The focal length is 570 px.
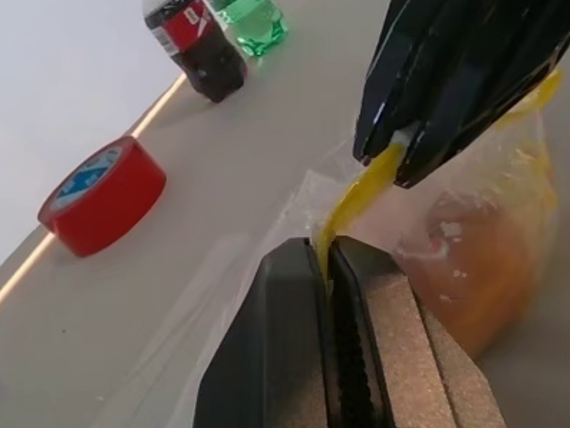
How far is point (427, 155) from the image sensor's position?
13.3 cm

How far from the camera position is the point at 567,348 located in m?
0.17

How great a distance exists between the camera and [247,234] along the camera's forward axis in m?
0.33

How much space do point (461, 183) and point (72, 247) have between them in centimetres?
37.5

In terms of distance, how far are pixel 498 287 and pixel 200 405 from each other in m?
0.12

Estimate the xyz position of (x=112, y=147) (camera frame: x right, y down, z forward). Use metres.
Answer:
(-0.155, -0.060, 0.504)

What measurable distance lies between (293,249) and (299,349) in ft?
0.09

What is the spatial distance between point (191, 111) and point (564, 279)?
480mm

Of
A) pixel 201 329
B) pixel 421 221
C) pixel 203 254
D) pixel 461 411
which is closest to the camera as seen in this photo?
pixel 461 411

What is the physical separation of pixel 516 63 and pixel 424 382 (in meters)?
0.09

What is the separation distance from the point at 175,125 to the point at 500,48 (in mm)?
502

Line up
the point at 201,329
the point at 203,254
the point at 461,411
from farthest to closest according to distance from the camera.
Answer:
the point at 203,254, the point at 201,329, the point at 461,411

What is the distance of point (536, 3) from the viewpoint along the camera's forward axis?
123mm

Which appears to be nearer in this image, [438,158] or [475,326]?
[438,158]

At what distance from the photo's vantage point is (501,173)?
0.584 ft

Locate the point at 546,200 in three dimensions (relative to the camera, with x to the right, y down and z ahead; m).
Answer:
(0.085, -0.004, 0.187)

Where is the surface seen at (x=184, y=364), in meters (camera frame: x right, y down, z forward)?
(-0.049, 0.073, 0.272)

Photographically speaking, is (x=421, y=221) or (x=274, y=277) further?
(x=421, y=221)

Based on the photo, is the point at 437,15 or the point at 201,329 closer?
the point at 437,15

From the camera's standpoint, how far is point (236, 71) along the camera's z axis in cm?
55.9

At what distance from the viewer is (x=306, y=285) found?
0.08 meters

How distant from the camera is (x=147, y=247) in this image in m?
0.41

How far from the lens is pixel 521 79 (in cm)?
12.6
